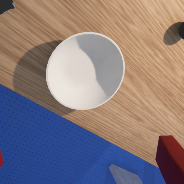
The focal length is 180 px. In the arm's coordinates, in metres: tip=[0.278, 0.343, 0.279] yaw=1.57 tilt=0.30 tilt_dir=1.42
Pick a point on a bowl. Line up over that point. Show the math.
Bowl: at (85, 71)
Spot straight below the gripper: (49, 63)
Offset right in the image: about 0.072 m
Offset up in the image: about -0.035 m
Image right, in the arm's axes = (cos(yaw), sin(yaw)) = (cos(1.57), sin(1.57)) = (0.001, 1.000)
Image up, in the arm's axes = (-sin(yaw), cos(yaw)) = (-1.000, 0.001)
Move = offset right * image right + offset up * image up = 0.072 * (0.001, 1.000) + (-0.035) * (-1.000, 0.001) = (0.035, 0.072) m
Goal = tip + move = (0.278, 0.343) + (0.035, 0.072) = (0.313, 0.415) m
Distance to move = sqrt(0.035^2 + 0.072^2) = 0.080 m
Lined up before moving (within 0.02 m)? 0.080 >= 0.02, so no
